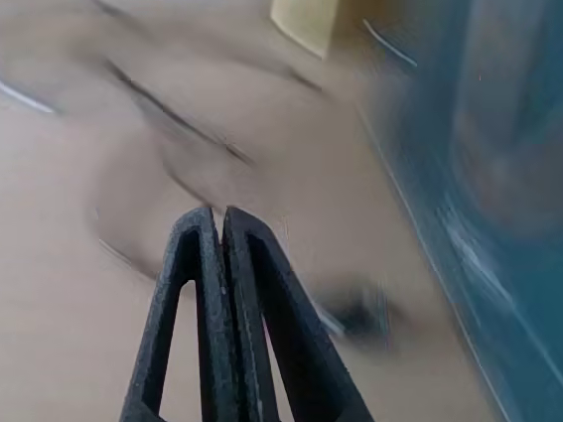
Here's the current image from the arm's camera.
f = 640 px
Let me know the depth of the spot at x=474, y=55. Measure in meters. Roughly 0.362 meters from the viewpoint.
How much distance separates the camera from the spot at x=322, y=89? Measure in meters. The camera is 0.495 meters from the spot at x=322, y=89.
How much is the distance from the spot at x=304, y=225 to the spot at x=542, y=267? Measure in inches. roughly 5.6 inches
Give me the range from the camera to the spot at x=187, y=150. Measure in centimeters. It's about 43.9 centimeters away.
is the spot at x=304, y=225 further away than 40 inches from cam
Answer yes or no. no
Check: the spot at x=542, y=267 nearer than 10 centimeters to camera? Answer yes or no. no
